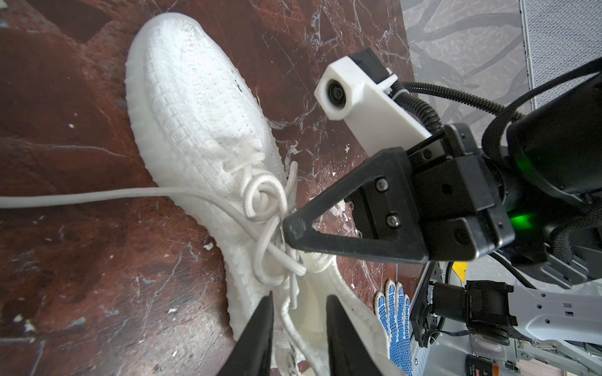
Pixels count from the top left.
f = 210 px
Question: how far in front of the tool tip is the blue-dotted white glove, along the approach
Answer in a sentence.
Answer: Ignoring sideways offset, the blue-dotted white glove is ahead of the fingertips along the gripper's pointing direction by 164 mm.

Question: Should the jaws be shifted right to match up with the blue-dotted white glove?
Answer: Yes.

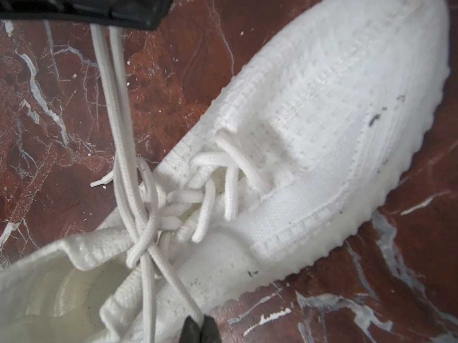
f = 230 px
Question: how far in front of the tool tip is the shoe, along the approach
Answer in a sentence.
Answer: Ignoring sideways offset, the shoe is ahead of the fingertips along the gripper's pointing direction by 34 mm.

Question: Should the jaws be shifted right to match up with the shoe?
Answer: Yes.

